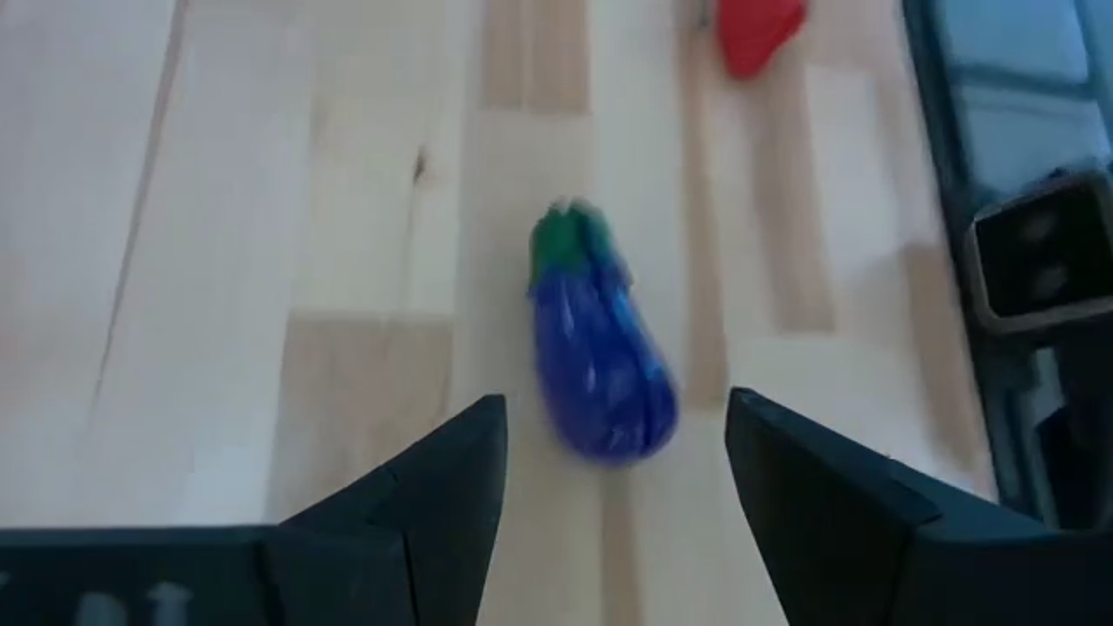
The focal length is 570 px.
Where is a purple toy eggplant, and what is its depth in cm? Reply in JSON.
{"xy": [597, 359], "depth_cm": 14.2}
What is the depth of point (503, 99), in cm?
19.2
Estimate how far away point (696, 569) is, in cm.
16.5
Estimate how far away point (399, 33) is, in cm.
19.1
